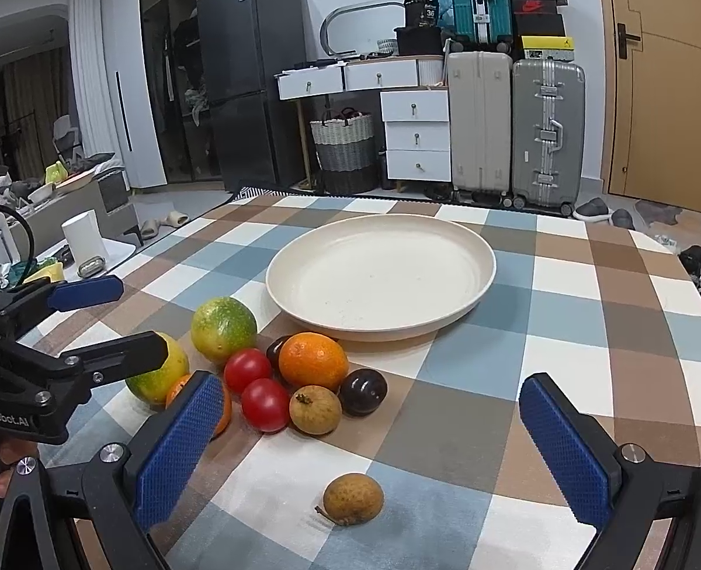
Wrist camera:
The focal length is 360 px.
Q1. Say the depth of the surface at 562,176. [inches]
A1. 58.8

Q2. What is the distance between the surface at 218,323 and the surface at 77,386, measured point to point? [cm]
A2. 11.9

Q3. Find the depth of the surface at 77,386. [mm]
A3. 127

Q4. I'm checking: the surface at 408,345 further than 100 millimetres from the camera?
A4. Yes

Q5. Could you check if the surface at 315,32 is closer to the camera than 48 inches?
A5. No

